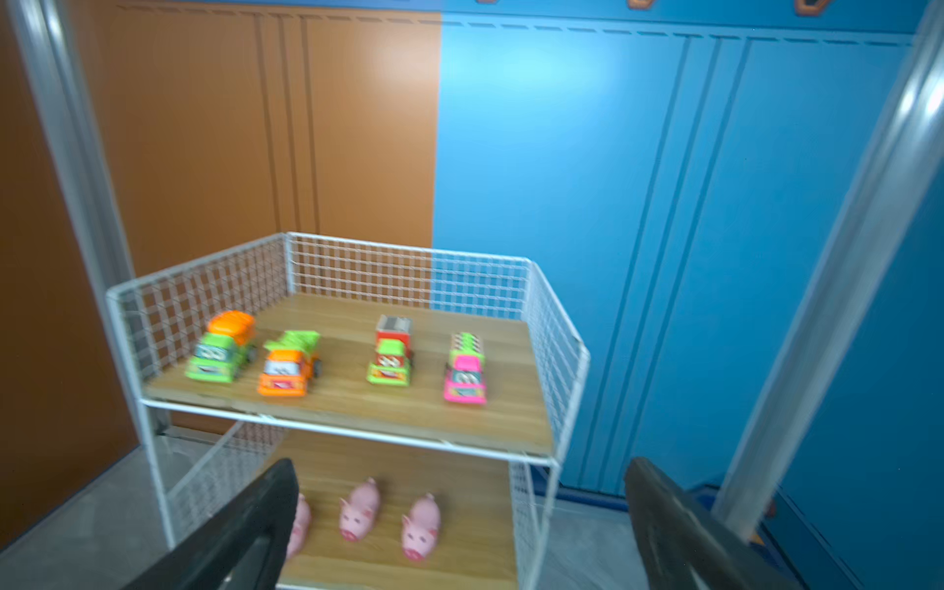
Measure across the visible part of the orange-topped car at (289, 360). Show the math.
True size ≈ 4.5 cm
Edges: (289, 331), (289, 396)
Size in pixels = 396 − 331 = 65 px
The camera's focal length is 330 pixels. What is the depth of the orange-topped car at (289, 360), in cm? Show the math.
Distance = focal length × true size / size in pixels = 330 × 4.5 / 65 = 22.8 cm
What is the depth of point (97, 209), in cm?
59.4
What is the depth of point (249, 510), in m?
0.075
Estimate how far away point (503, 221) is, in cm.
52.7
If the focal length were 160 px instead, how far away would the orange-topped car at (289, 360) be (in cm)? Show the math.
Distance = focal length × true size / size in pixels = 160 × 4.5 / 65 = 11.1 cm
